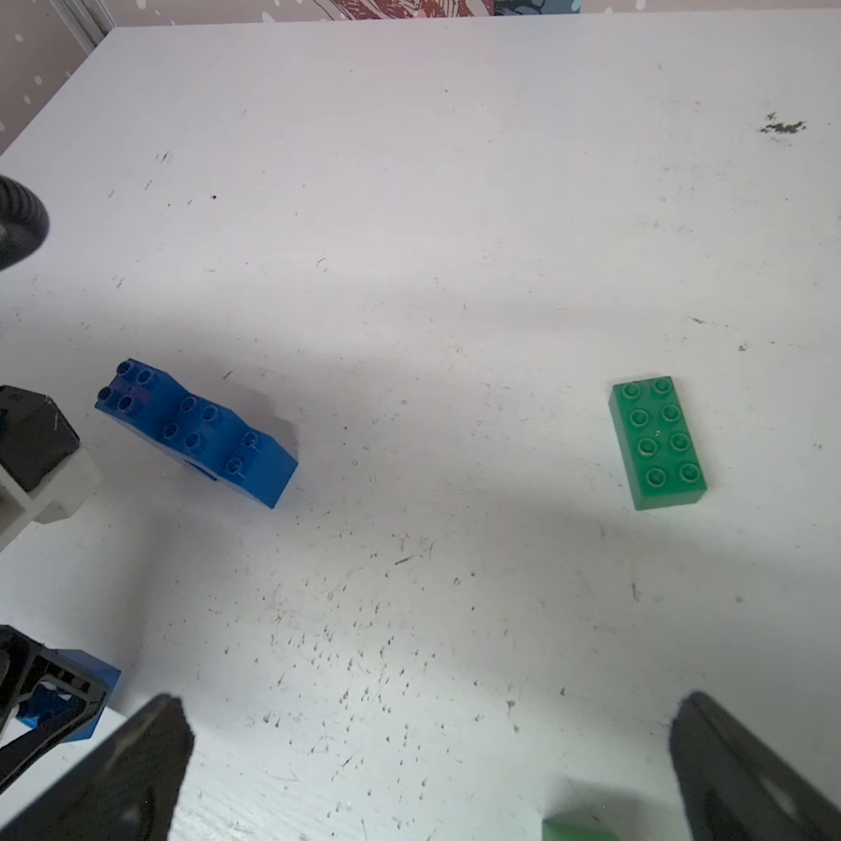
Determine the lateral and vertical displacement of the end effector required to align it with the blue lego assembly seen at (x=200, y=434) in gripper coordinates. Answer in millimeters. Left: 125 millimeters, down: 30 millimeters.
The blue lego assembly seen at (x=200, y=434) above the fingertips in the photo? Yes.
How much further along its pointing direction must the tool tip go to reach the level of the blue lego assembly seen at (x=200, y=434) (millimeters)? ~176 millimeters.
